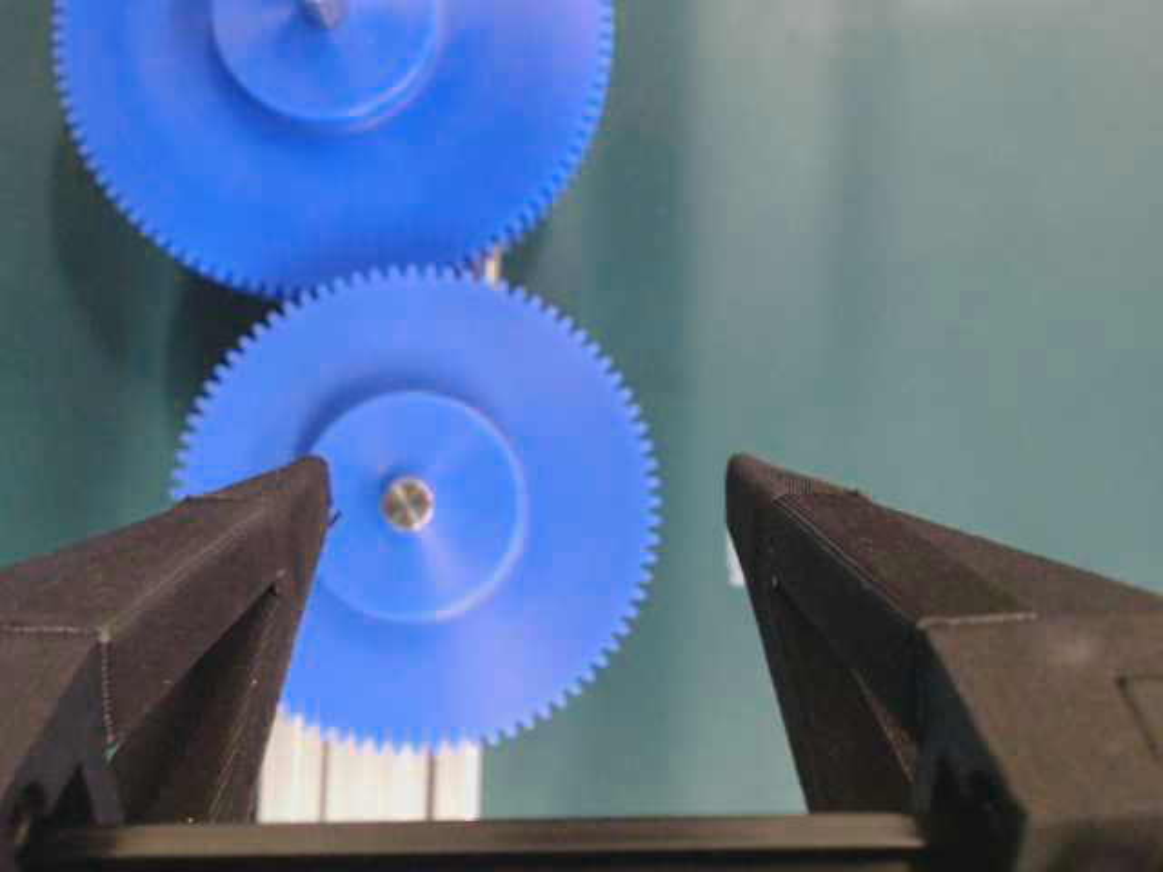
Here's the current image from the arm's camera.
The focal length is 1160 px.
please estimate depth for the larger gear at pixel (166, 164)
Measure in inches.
12.2 in.

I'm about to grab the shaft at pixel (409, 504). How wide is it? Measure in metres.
0.011 m.

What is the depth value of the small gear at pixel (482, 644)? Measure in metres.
0.283 m.

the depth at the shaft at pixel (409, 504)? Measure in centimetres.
27.3 cm.

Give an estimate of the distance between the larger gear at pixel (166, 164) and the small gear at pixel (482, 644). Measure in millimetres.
153 mm.

